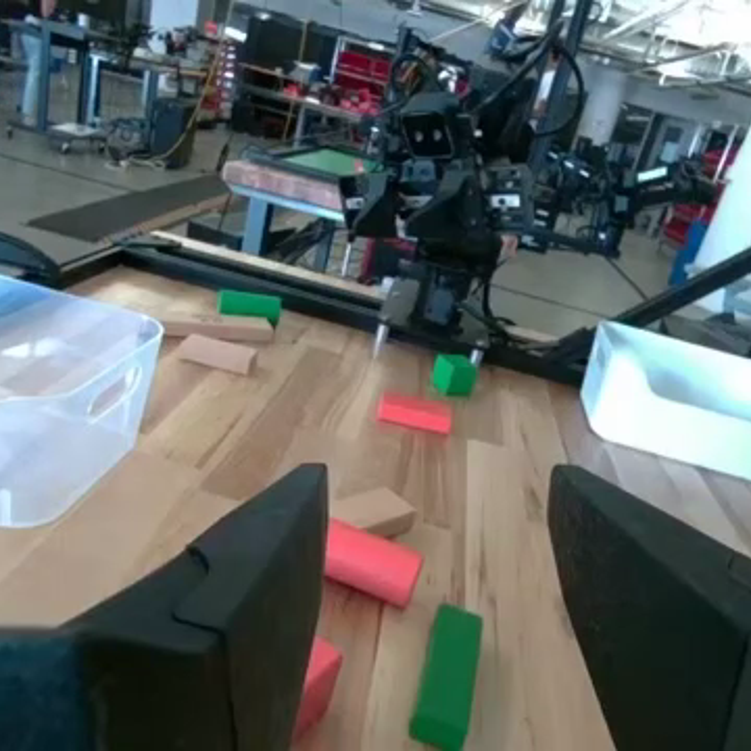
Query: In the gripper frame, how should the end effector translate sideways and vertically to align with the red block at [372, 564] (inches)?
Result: Left 0.8 in, then down 6.1 in.
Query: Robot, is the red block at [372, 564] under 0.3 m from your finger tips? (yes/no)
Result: Yes
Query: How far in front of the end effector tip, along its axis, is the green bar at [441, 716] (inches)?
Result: Roughly 4.8 in.
